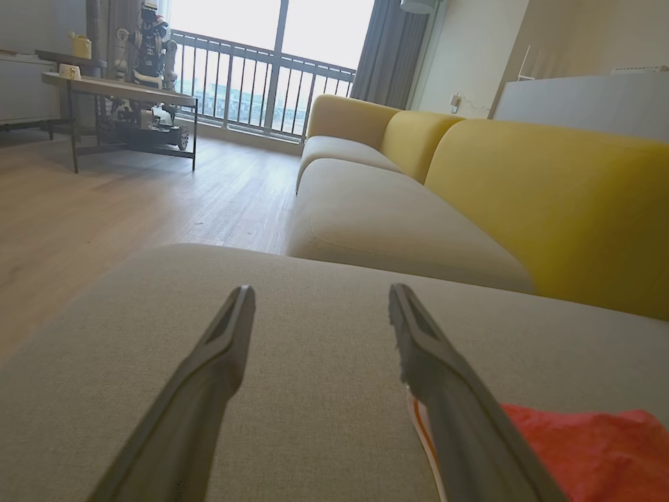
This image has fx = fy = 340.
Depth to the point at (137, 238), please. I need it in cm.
125 centimetres.
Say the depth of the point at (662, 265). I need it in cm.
72 centimetres.
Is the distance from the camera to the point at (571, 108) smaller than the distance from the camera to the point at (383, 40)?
Yes.
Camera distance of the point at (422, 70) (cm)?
331 centimetres.
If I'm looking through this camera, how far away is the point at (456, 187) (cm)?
140 centimetres.
